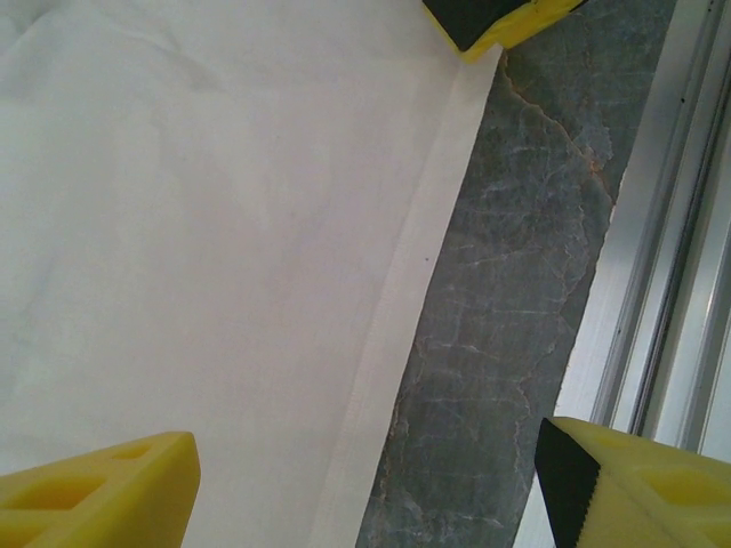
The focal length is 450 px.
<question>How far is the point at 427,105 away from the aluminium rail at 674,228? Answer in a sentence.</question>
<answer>It's about 0.142 m.</answer>
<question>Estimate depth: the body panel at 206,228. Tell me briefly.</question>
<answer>Approximately 0.255 m.</answer>
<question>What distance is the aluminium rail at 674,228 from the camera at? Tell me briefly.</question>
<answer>0.218 m.</answer>
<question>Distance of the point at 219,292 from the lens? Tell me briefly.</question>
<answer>Around 0.243 m.</answer>
